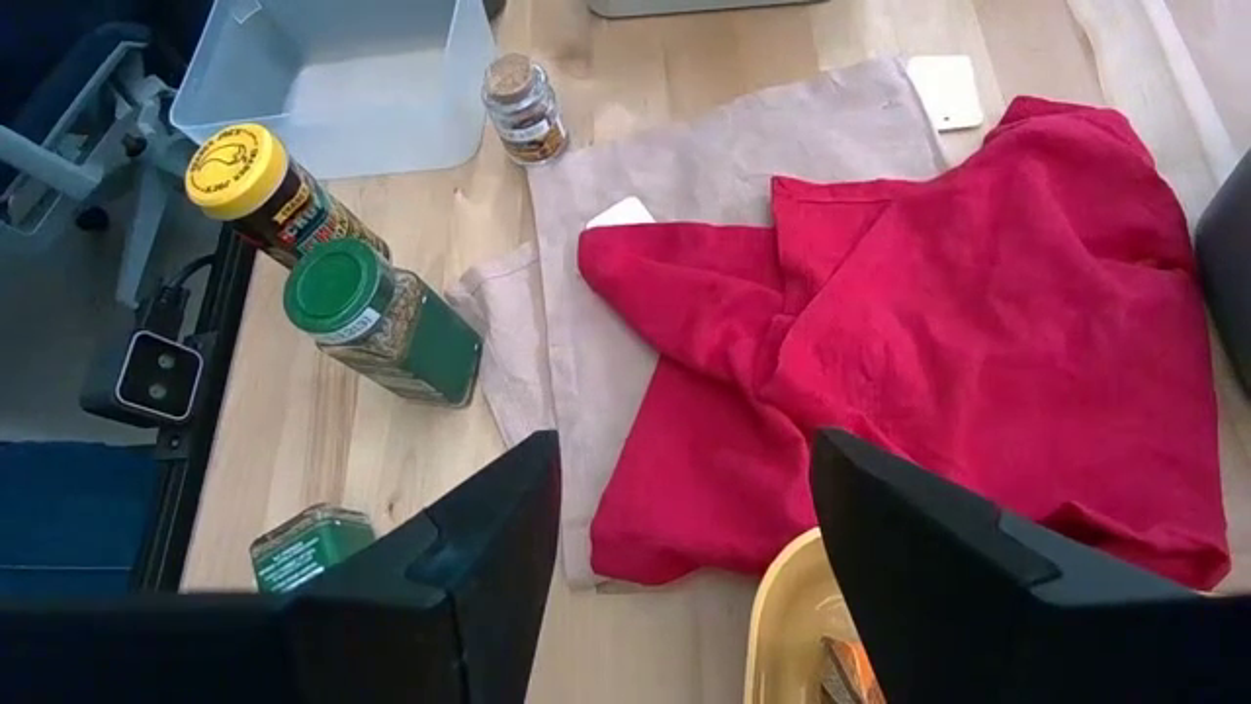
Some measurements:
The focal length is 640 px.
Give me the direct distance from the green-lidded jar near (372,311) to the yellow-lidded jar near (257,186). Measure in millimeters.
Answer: My estimate is 99 millimeters.
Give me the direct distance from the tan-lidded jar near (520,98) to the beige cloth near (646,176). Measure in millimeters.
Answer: My estimate is 83 millimeters.
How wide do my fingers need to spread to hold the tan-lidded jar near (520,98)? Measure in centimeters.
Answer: Close to 4.0 centimeters.
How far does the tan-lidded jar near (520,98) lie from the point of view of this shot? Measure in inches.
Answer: That's 14.0 inches.
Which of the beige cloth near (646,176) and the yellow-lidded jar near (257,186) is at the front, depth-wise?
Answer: The yellow-lidded jar, by the look of it.
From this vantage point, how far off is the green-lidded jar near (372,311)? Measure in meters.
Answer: The green-lidded jar near (372,311) sits about 0.262 meters away.
